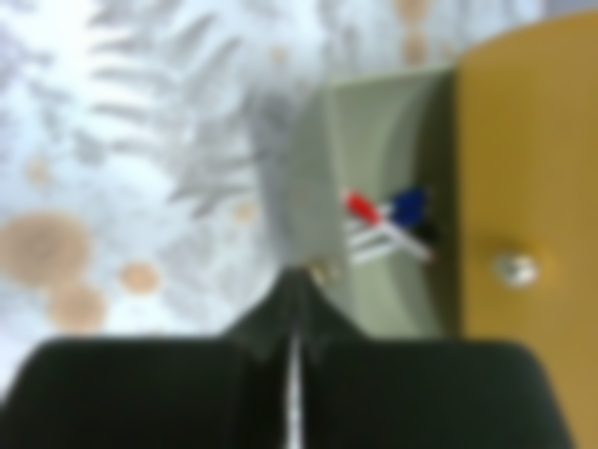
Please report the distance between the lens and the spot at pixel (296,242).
The camera is 24.3 cm from the spot at pixel (296,242).
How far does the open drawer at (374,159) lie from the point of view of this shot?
About 27.5 cm.
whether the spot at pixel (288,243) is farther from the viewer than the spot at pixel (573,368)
yes
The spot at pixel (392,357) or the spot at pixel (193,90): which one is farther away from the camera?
It's the spot at pixel (193,90).
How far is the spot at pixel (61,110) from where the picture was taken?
Depth: 19.7 cm.
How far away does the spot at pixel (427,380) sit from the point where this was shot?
It's about 3.1 cm away.
